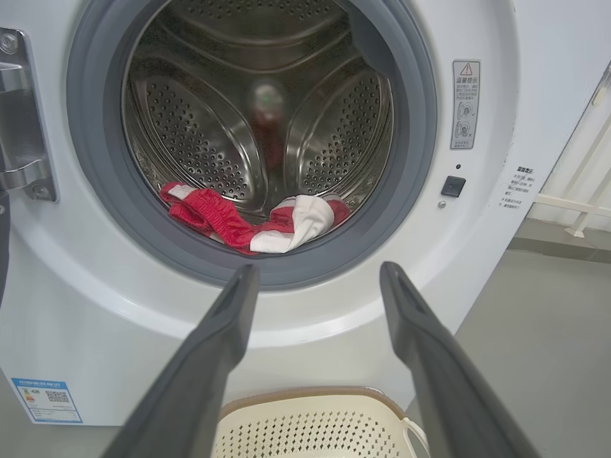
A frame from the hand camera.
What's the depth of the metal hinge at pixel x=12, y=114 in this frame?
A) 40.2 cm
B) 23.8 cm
B
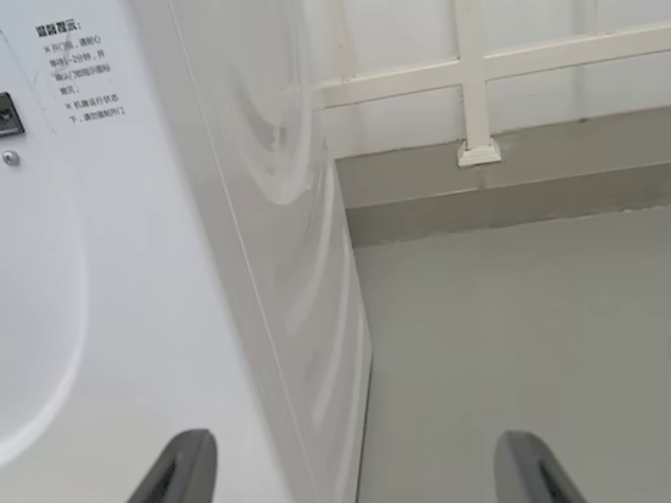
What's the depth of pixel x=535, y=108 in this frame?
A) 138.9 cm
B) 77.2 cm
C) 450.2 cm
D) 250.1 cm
A
